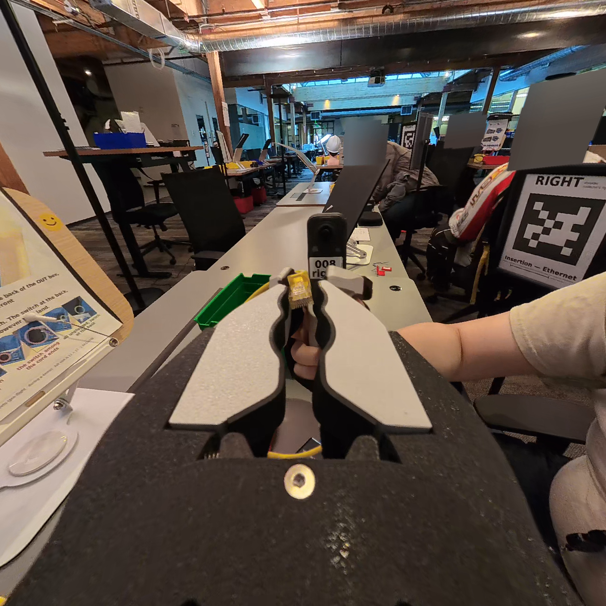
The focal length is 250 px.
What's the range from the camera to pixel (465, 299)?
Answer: 183.0cm
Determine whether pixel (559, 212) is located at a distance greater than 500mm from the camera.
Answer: yes
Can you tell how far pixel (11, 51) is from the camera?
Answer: 348.7cm
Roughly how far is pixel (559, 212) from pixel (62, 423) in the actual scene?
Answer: 110.6cm
